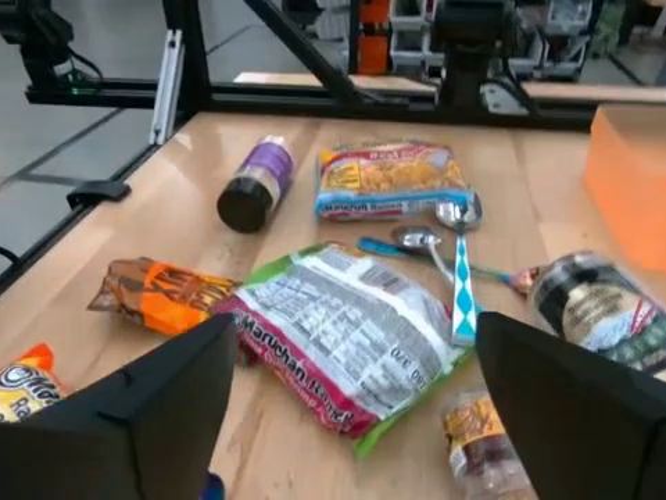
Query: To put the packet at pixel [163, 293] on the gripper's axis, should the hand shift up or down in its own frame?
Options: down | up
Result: down
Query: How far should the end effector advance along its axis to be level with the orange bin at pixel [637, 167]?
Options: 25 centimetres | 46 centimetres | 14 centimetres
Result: 25 centimetres
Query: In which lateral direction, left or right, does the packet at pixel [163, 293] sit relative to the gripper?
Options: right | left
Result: left
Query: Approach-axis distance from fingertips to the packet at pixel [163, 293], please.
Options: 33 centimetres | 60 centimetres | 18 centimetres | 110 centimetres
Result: 18 centimetres
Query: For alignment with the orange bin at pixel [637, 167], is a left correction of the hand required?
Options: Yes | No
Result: No
